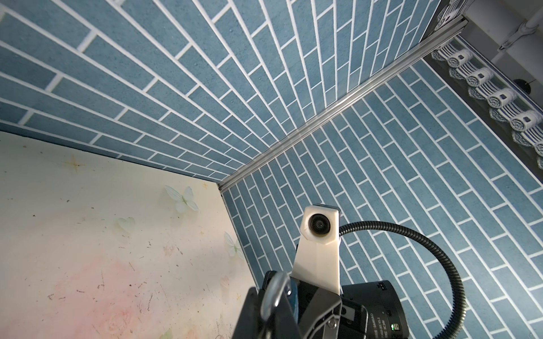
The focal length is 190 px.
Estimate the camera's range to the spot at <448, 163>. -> 22.3 in
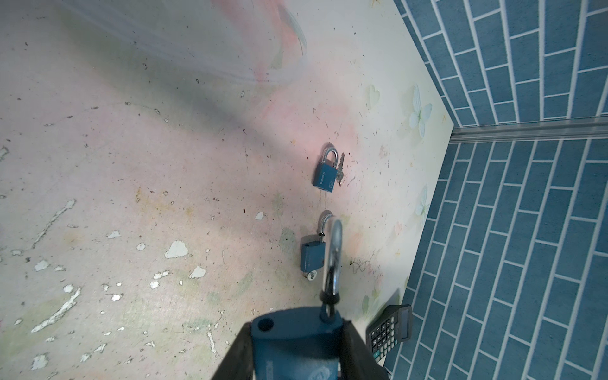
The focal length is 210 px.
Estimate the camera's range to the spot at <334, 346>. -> 3.3 in
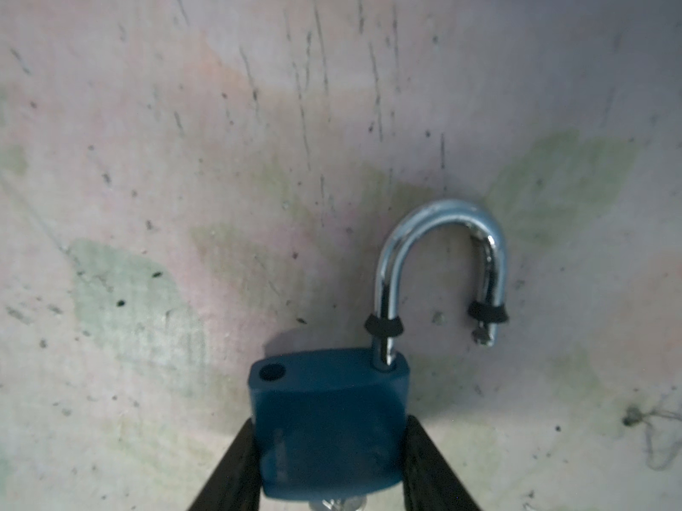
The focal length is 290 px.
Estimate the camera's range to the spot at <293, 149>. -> 2.8 in
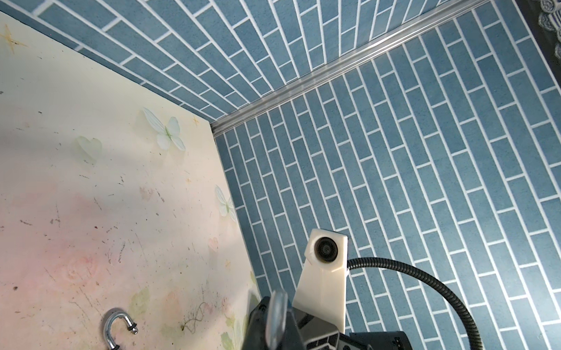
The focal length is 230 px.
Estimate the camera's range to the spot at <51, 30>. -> 12.8 in
